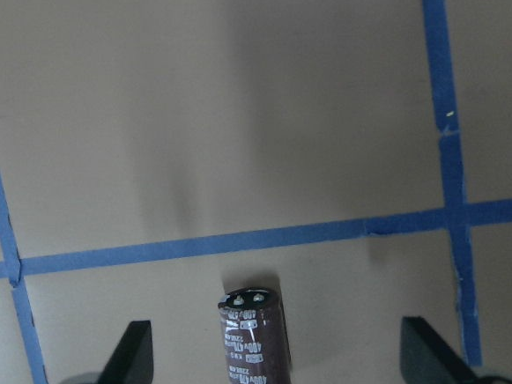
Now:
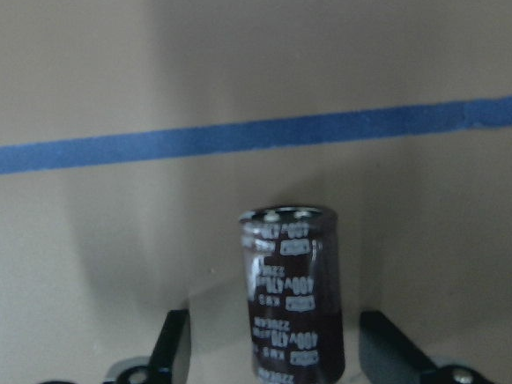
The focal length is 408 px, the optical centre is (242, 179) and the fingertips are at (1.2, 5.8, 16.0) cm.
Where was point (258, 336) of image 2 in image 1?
[232, 377]
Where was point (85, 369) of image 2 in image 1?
out of view
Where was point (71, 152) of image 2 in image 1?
[114, 256]
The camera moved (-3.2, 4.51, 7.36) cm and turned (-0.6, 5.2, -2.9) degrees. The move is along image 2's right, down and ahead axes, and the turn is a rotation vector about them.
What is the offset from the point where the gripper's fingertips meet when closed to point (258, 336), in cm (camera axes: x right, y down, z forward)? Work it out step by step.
In image 1: (232, 377)
Lens distortion: small
Without the rotation = (232, 377) rotated by (0.6, -5.2, 2.9) degrees = (185, 372)
Disparity in x = 185 - 258 = -73 px
Pixels from centre = 185 - 242 = -57 px
Depth = (focal length · move right - pixels from centre · move ahead) / disparity = (408 · (-3.2) - (-57) · 7.36) / (-73) = (-1305.6 - (-419.52)) / (-73) = -886.08 / (-73) = 12.1 cm
Right of the camera = (x - centre x) · depth / focal length = (258 - 242) · 12.1 / 408 = 0.5 cm
Down from the camera = (y - centre y) · depth / focal length = (336 - 179) · 12.1 / 408 = 4.7 cm
Offset = (right, down, depth) - fingertips = (0.5, 4.7, 12.1) - (1.2, 5.8, 16.0) = (-0.7, -1.1, -3.9) cm
Between the fingers? maybe
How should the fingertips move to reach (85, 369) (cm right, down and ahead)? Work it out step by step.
In image 1: out of view, so can't triangulate
Depth ≈ 15.6 cm
Right of the camera = (x - centre x) · depth / focal length = (85 - 242) · 15.6 / 408 = -6.0 cm
Down from the camera = (y - centre y) · depth / focal length = (369 - 179) · 15.6 / 408 = 7.3 cm
Offset = (right, down, depth) - fingertips = (-6.0, 7.3, 15.6) - (1.2, 5.8, 16.0) = (-7.2, 1.5, -0.4) cm
Between the fingers? no
